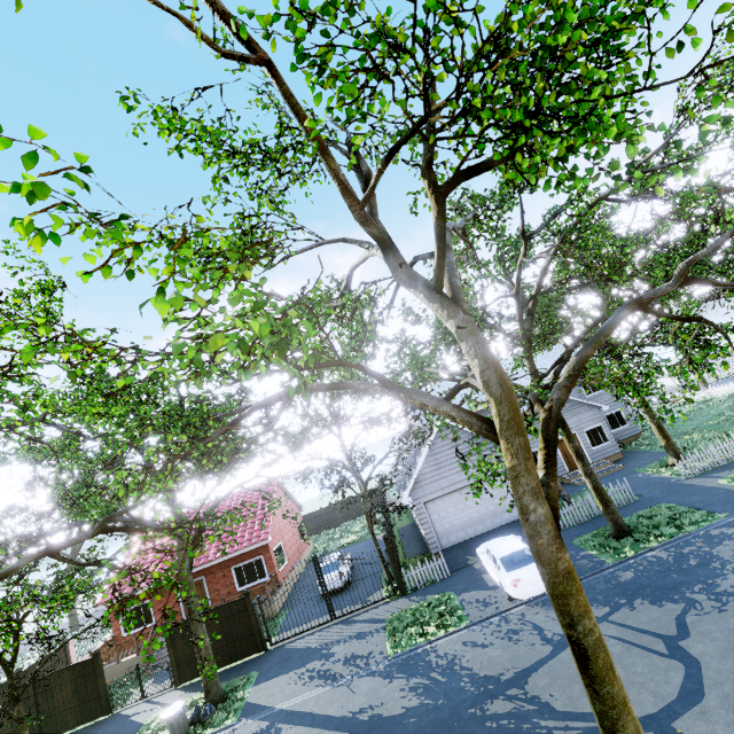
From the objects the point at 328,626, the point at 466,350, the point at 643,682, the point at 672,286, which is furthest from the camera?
the point at 328,626

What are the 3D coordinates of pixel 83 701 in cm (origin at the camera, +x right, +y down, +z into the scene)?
(-1231, 1450, 1591)

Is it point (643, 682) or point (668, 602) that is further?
point (668, 602)

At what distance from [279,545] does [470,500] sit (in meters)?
13.1

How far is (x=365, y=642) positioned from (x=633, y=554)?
10240 mm

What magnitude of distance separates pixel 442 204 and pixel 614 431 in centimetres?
2890

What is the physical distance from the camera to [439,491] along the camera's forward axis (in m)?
19.2

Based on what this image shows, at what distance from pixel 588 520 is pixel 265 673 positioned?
1529 cm

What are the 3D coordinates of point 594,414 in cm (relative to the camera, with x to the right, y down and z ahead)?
(1533, 321, 2472)

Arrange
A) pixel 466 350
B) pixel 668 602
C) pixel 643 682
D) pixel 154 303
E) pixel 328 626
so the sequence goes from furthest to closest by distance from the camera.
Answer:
pixel 328 626
pixel 668 602
pixel 643 682
pixel 466 350
pixel 154 303

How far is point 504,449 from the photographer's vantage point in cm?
518

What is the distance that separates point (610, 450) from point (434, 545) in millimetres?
14294

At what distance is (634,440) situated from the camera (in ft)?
88.7

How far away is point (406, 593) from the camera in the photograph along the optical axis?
16.5 meters

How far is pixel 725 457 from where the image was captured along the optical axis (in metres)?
17.9

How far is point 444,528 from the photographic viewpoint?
62.0ft

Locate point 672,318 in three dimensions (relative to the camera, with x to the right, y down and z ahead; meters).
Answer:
(5.03, -0.80, 6.04)

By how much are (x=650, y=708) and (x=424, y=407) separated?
7836 mm

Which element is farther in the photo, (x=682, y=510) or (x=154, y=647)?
(x=682, y=510)

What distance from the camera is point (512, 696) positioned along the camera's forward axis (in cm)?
891

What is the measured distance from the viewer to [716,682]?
7359 mm

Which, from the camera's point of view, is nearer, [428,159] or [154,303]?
[154,303]

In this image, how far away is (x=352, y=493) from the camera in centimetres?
6875
